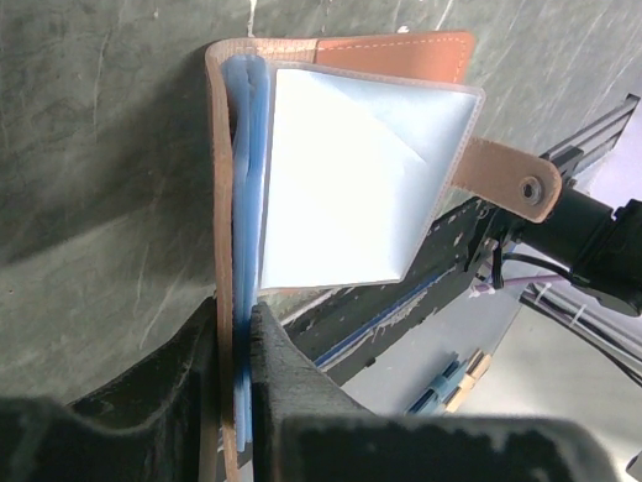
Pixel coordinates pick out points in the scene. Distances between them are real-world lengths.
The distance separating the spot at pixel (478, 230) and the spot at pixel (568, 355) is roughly 0.736 meters.
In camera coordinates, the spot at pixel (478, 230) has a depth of 0.449 meters.
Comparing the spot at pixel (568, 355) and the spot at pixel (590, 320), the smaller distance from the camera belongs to the spot at pixel (590, 320).
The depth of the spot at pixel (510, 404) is 1.104 meters.
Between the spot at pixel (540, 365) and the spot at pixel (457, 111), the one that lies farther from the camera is the spot at pixel (540, 365).
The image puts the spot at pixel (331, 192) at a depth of 0.169 meters.
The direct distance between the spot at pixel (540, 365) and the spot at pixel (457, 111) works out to 1.044 meters.
